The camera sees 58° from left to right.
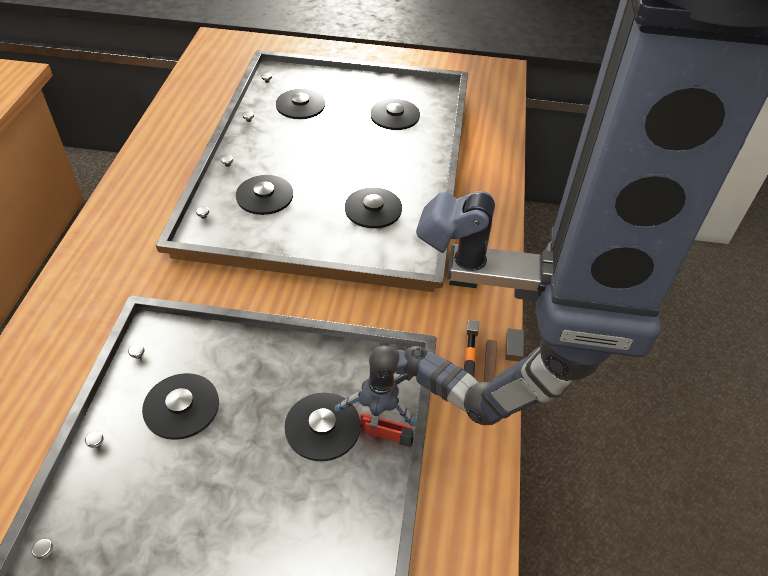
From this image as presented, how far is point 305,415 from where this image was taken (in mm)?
1839

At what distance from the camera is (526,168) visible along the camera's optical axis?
374.1cm

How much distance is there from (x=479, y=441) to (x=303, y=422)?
18.83 inches

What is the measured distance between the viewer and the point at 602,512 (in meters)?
2.700

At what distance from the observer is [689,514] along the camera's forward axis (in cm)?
270.5

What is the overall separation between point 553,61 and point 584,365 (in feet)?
8.022

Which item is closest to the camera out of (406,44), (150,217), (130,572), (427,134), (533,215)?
(130,572)

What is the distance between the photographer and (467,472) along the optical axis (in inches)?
71.58

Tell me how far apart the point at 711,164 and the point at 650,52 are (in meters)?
0.169

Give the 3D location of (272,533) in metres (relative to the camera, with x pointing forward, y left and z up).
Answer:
(1.645, 0.265, -0.583)

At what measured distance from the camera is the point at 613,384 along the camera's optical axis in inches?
122.02

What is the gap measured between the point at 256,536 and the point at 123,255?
1111 mm

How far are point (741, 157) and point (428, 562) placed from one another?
2638 millimetres

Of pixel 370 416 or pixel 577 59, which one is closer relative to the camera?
pixel 370 416

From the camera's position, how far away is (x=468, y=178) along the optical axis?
2616mm

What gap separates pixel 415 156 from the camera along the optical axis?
261.5cm

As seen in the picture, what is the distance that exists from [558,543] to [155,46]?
2983 mm

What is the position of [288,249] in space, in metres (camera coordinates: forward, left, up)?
(2.270, 0.313, 0.126)

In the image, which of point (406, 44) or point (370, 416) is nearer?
point (370, 416)

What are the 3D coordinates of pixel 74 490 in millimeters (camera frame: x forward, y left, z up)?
(1700, 760, -497)

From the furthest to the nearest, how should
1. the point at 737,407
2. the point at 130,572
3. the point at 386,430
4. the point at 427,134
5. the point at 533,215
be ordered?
the point at 533,215 → the point at 737,407 → the point at 427,134 → the point at 386,430 → the point at 130,572

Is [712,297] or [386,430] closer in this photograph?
[386,430]

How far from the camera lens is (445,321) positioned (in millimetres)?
2153
